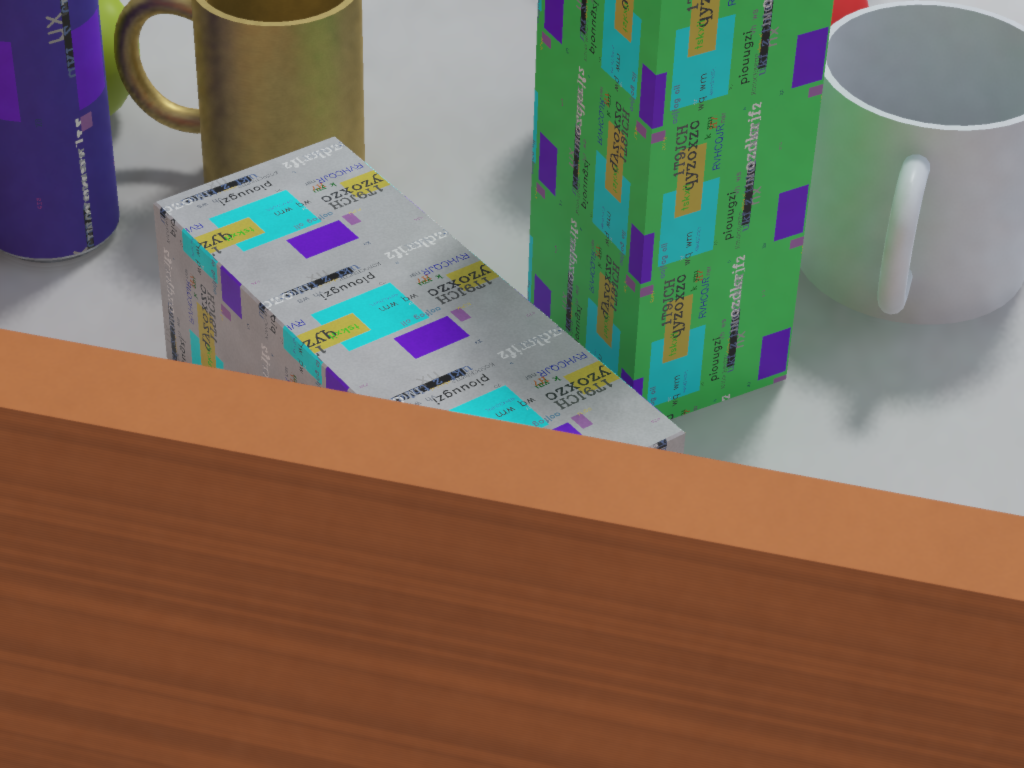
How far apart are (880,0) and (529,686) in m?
0.729

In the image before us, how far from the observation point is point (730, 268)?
81.5 cm

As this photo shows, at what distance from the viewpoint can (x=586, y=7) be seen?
0.773 m

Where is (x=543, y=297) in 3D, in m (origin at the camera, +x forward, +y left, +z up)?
(0.870, -0.012, 0.032)

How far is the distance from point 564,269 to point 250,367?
0.399 feet

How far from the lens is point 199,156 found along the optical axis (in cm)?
97.0

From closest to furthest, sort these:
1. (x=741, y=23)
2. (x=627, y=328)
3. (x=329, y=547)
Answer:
(x=329, y=547) → (x=741, y=23) → (x=627, y=328)

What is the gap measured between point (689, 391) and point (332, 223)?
0.463 feet

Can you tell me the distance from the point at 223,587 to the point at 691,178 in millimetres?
395

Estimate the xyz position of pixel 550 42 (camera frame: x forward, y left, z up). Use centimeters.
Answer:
(80.4, -1.3, 11.6)

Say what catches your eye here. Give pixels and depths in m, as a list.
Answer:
- mug [257, 76]: 0.890 m

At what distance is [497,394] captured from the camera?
74.5 cm

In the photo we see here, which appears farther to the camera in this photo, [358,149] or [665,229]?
[358,149]

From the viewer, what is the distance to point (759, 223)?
31.85 inches

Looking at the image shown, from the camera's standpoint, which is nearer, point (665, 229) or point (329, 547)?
point (329, 547)

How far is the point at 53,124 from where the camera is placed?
0.868 m

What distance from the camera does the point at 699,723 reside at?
1.331ft

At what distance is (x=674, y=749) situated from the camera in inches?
16.19
